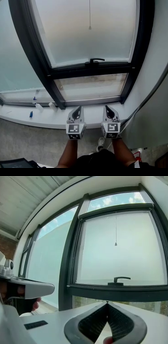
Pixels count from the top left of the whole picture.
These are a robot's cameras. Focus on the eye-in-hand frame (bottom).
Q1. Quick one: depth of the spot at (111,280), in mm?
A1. 487 millimetres.

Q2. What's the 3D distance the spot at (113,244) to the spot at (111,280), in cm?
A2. 31.8 centimetres.

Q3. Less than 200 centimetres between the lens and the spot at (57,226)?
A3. Yep.

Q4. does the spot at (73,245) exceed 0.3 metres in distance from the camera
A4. Yep.

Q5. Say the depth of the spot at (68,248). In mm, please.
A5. 702 millimetres.

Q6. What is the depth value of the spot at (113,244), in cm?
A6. 56.9 centimetres.

